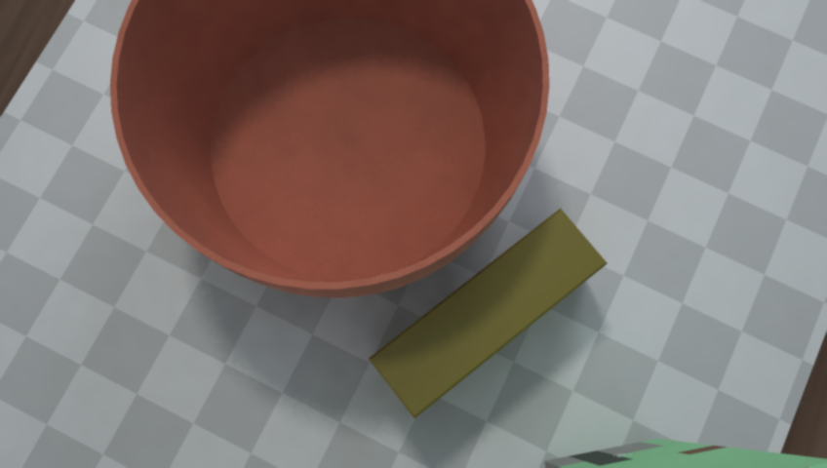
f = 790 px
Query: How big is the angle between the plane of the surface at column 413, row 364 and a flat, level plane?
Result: About 0 deg.
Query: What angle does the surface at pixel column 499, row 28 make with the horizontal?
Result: About 82 deg.
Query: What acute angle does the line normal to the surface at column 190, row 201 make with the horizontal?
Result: About 13 deg.
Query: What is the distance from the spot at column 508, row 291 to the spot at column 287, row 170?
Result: About 10 cm.
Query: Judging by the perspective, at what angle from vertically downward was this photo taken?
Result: About 13 deg.
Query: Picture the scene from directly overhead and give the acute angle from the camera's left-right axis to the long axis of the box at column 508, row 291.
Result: About 38 deg.
